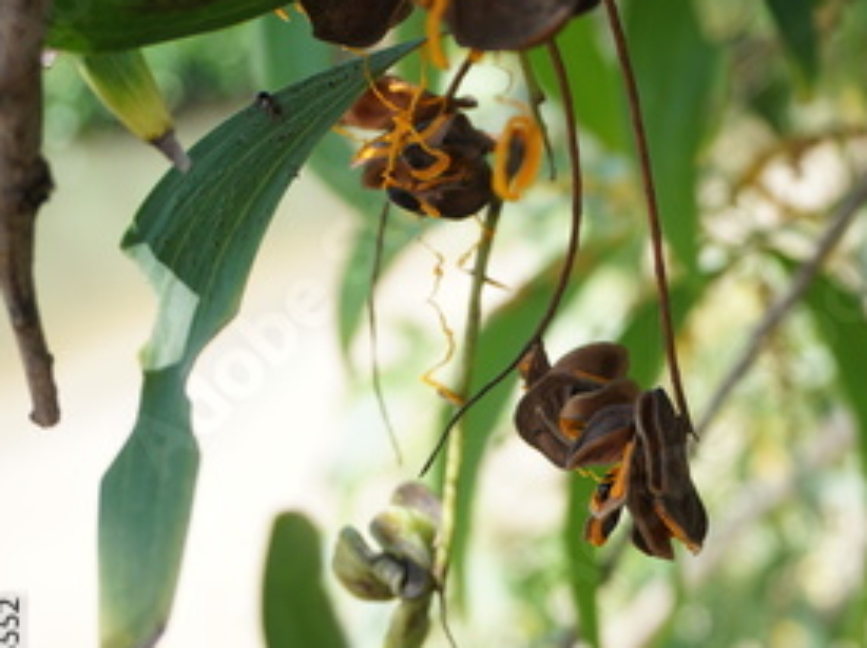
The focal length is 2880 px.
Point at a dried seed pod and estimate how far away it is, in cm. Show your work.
Position in the image: (669, 469)
Edge pixels: (647, 393), (691, 551)
Apparent size = sqrt((691 - 647)**2 + (551 - 393)**2) = 164 px
Actual size ~ 2.7 cm
Depth = focal length * actual size / apparent size = 2880 * 2.7 / 164 = 47.4 cm
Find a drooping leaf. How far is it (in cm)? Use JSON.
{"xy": [194, 311], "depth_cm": 49.3}
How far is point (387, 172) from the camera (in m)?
0.494
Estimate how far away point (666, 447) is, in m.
0.475
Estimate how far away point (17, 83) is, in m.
0.432
